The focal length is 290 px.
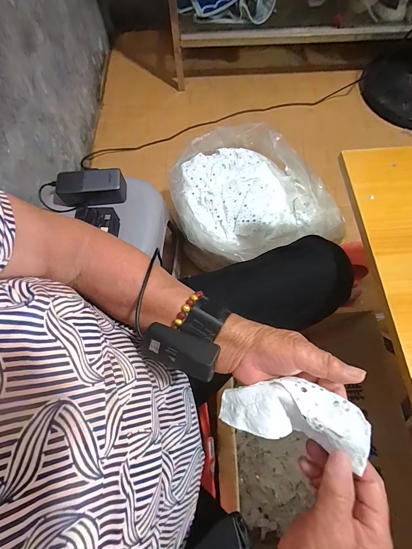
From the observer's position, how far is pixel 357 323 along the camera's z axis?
599 millimetres

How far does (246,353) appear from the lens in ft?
0.923

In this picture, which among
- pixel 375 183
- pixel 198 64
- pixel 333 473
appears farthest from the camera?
pixel 198 64

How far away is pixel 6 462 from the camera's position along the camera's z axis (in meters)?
0.149

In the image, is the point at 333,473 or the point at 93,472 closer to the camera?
the point at 93,472

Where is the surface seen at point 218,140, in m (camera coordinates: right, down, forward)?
(0.029, -0.317, 0.678)

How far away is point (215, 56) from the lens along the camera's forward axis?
110.0 centimetres

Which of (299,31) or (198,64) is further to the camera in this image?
(198,64)

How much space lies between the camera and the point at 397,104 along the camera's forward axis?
1022 millimetres

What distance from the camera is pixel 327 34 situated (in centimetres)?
92.8

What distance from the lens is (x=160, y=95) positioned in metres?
1.080

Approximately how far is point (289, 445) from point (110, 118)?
117.1 cm

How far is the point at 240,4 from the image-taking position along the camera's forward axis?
2.972 ft

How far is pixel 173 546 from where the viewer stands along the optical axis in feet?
0.877

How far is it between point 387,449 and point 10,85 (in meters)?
1.068

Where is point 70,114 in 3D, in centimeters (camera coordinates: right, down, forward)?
(-41.1, -48.5, 87.0)

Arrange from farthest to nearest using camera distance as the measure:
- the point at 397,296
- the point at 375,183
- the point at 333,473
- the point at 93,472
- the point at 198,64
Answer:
the point at 198,64
the point at 375,183
the point at 397,296
the point at 333,473
the point at 93,472

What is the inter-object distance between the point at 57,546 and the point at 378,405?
588mm

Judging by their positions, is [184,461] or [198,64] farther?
[198,64]

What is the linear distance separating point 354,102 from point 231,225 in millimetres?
753

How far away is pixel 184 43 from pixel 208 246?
0.771 meters

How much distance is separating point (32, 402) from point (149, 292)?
0.145 meters

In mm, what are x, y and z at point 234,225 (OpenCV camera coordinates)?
(64, -109, 641)
